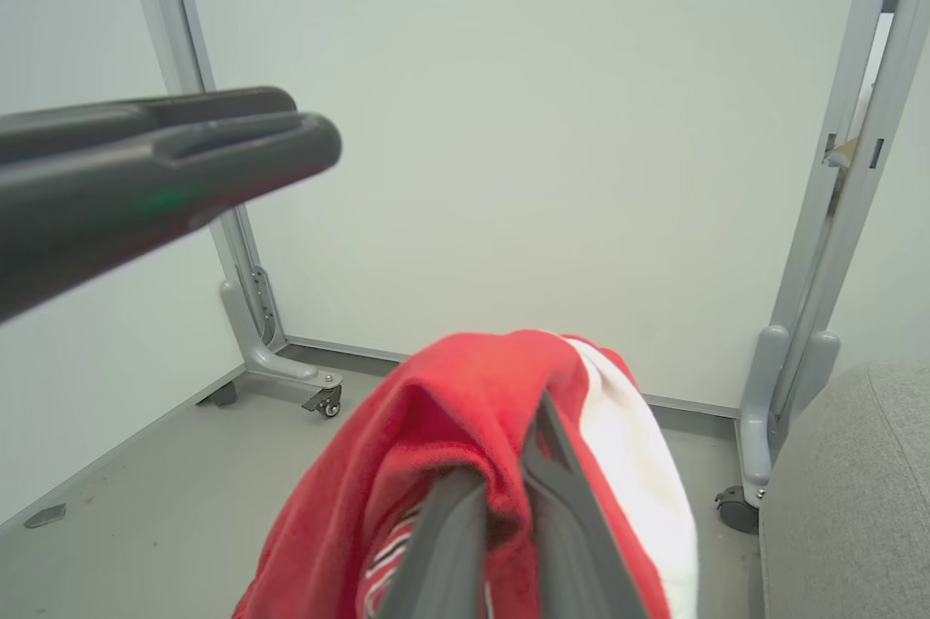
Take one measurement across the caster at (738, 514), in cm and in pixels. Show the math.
Actual size ~ 6.8 cm
Edge pixels: (722, 492), (752, 533)
Size in pixels = sqrt((752 - 722)**2 + (533 - 492)**2) = 51 px
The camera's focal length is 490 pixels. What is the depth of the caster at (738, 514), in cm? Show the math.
Distance = focal length * actual size / size in pixels = 490 * 6.8 / 51 = 65.3 cm
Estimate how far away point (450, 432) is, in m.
0.088
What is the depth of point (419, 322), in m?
0.947
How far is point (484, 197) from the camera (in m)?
0.784
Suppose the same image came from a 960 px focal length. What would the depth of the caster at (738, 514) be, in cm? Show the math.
Distance = focal length * actual size / size in pixels = 960 * 6.8 / 51 = 128.0 cm
